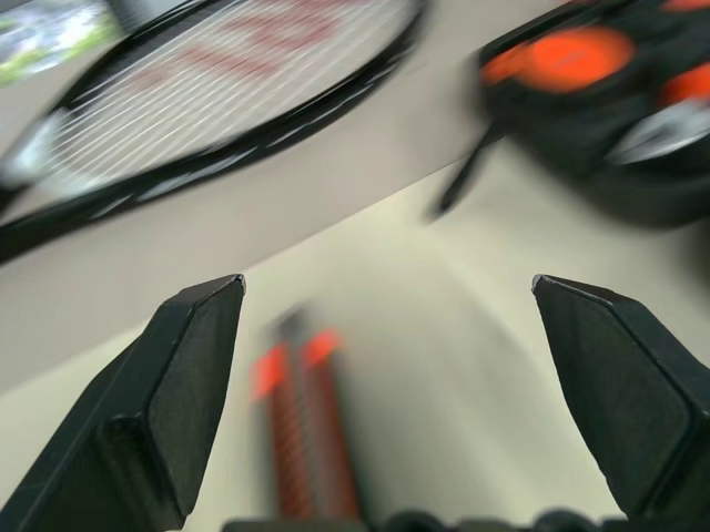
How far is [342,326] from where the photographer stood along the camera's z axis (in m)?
0.176

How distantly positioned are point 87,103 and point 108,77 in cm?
3.6

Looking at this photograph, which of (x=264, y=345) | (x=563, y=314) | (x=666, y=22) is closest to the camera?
(x=563, y=314)

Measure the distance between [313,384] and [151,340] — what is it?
0.096m

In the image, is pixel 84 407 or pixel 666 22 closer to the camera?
pixel 84 407

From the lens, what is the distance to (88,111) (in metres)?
0.330

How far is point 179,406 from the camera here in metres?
0.067

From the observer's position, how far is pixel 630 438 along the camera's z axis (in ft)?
0.228

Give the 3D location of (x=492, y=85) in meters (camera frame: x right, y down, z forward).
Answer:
(0.066, -0.089, 0.213)

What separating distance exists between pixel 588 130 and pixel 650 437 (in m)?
0.153

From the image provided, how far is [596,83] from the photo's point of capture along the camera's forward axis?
7.58 inches

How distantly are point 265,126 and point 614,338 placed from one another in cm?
22.2

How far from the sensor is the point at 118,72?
0.359 metres

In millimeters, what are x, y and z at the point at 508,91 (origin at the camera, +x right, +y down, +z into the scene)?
(72, -84, 206)

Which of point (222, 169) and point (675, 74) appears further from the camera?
point (222, 169)

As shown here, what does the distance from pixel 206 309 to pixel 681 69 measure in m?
0.238

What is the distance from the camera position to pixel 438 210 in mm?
201

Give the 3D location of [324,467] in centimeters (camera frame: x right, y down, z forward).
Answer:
(-1.0, 6.2, 13.7)

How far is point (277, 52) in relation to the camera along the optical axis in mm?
334

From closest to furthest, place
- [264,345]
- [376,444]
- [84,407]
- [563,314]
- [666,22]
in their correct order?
1. [84,407]
2. [563,314]
3. [376,444]
4. [264,345]
5. [666,22]

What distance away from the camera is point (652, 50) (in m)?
0.210

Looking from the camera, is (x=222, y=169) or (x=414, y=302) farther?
(x=222, y=169)

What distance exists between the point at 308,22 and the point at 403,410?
0.328 m
